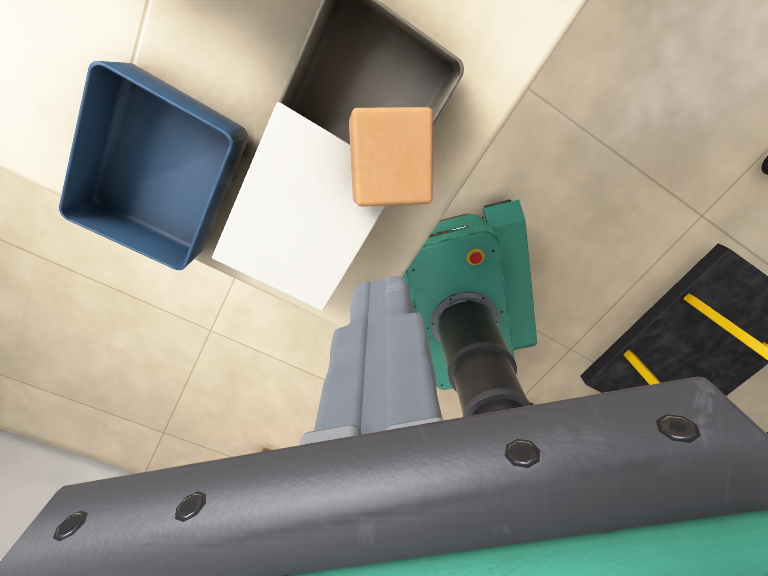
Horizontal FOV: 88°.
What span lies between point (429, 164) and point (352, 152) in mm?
60

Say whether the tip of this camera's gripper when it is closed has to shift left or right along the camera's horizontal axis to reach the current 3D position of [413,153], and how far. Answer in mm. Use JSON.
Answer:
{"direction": "right", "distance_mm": 22}

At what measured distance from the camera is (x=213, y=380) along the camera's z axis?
61.21 inches

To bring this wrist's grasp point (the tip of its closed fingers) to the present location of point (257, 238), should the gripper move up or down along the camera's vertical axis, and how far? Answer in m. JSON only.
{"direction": "up", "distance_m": 0.052}

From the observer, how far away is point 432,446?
0.197 ft

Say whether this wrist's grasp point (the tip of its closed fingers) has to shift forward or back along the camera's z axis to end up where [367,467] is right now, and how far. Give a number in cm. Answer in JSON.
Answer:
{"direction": "back", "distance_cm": 9.3}

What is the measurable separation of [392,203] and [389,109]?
6.7cm

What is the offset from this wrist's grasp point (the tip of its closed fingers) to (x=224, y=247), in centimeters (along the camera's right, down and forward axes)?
(-15.2, -4.4, 22.5)

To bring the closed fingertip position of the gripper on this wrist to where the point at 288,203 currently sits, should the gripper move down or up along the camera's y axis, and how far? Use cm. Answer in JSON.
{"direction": "up", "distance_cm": 8.2}

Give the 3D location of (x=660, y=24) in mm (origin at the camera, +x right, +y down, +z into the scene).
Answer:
(711, -677, 1019)

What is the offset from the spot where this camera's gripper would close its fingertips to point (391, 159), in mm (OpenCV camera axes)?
(5, -101, 142)

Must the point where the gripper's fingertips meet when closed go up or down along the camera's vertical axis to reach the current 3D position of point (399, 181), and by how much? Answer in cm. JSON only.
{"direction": "up", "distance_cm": 8.6}

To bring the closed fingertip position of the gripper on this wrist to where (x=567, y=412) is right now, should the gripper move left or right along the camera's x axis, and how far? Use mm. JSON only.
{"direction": "right", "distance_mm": 28}

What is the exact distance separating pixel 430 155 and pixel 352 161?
6.2 cm

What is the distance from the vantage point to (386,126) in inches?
11.35

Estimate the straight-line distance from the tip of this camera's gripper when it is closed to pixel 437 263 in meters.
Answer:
0.928

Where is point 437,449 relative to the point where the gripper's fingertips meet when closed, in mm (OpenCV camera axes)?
(8, 19, -93)

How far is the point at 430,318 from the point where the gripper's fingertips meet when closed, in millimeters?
1008

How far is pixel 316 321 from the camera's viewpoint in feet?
4.696

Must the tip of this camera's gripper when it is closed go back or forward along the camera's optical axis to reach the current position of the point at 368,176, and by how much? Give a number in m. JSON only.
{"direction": "forward", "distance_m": 0.143}
